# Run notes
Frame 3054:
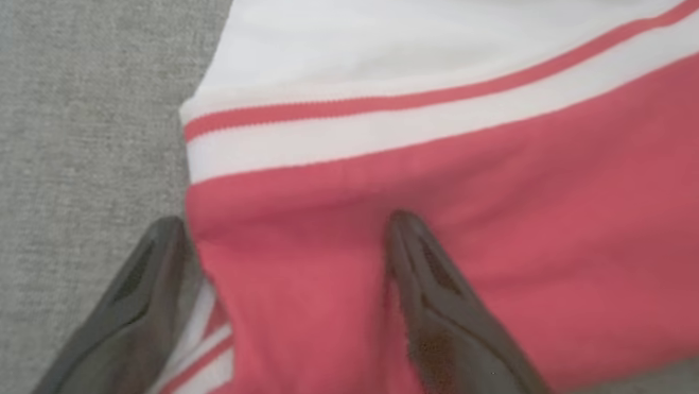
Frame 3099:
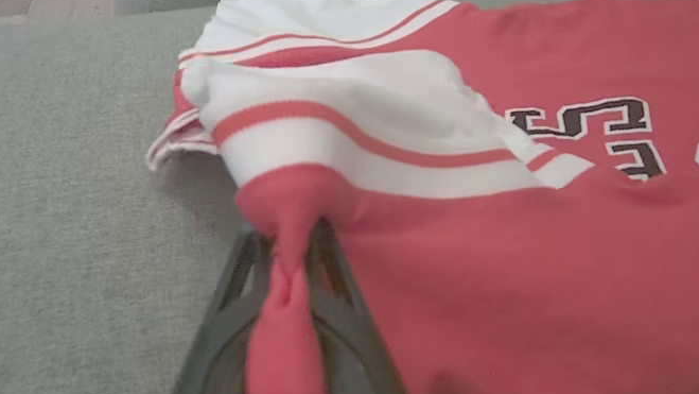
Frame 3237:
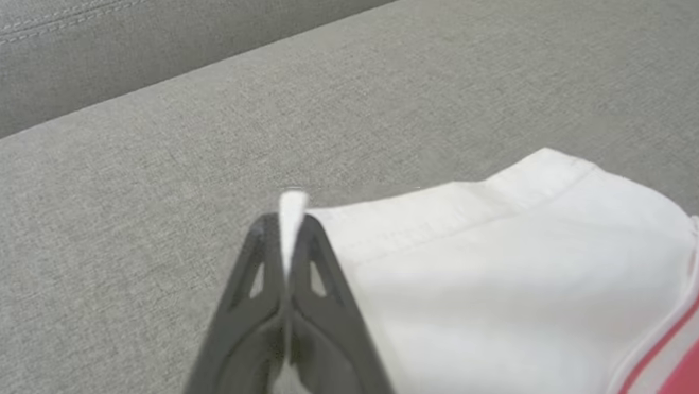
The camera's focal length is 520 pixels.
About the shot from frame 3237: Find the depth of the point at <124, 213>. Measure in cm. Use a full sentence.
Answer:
The range from the camera to the point at <124, 213> is 19.9 centimeters.
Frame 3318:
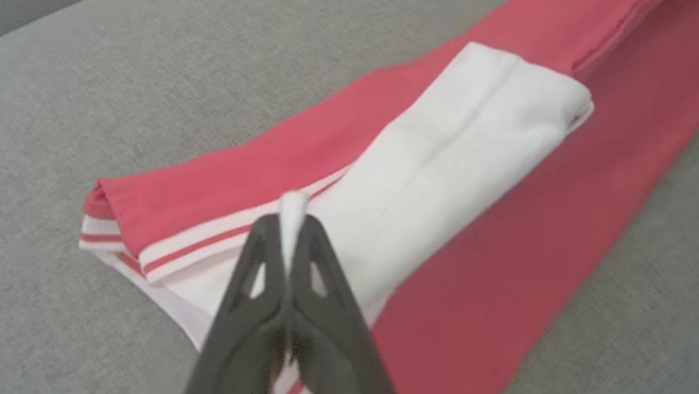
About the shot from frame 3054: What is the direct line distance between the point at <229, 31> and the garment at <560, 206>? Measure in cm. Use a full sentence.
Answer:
The straight-line distance between the point at <229, 31> and the garment at <560, 206> is 8.0 centimeters.
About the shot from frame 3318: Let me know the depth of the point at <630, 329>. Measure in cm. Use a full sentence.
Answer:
By my estimate, the point at <630, 329> is 23.0 centimeters from the camera.
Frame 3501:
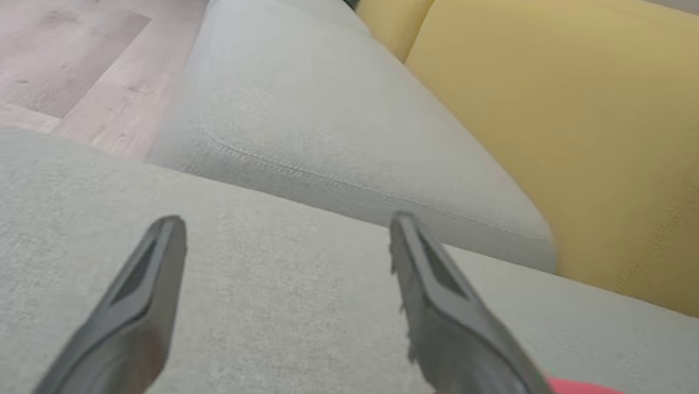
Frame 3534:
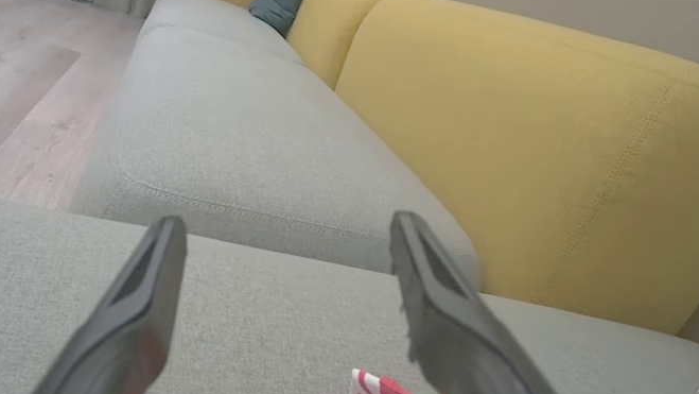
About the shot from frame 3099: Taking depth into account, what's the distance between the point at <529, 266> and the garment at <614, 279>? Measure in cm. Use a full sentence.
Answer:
The distance from the point at <529, 266> to the garment at <614, 279> is 2.5 centimeters.
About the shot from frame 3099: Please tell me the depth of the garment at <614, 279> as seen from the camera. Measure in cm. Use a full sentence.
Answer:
The depth of the garment at <614, 279> is 14.7 centimeters.
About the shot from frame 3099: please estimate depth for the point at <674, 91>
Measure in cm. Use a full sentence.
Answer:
The camera is separated from the point at <674, 91> by 25.1 centimeters.
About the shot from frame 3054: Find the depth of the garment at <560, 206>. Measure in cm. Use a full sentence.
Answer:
The camera's distance to the garment at <560, 206> comes out to 10.7 centimeters.
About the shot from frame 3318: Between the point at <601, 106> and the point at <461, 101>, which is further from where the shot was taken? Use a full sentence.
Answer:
Comparing how far the point at <461, 101> and the point at <601, 106> are from the camera, the farther is the point at <601, 106>.
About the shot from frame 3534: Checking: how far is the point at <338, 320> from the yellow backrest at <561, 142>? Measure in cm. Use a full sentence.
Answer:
A straight line from the point at <338, 320> to the yellow backrest at <561, 142> would be 50.5 centimeters long.
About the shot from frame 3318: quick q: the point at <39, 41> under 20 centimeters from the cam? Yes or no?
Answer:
No
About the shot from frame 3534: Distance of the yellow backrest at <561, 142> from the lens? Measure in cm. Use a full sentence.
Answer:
The image puts the yellow backrest at <561, 142> at a depth of 76.4 centimeters.
